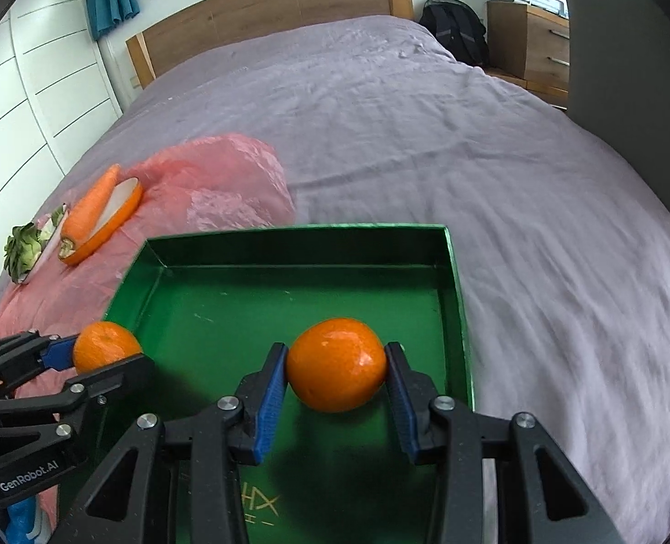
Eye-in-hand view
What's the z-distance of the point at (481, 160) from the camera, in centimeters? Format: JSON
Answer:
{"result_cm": 23}
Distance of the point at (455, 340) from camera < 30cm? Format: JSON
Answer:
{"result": true}
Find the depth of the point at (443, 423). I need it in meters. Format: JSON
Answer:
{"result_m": 0.07}
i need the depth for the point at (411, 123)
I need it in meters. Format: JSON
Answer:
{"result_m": 0.31}
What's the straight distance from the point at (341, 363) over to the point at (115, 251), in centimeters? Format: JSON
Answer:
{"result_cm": 28}
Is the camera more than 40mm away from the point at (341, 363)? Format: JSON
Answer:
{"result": true}
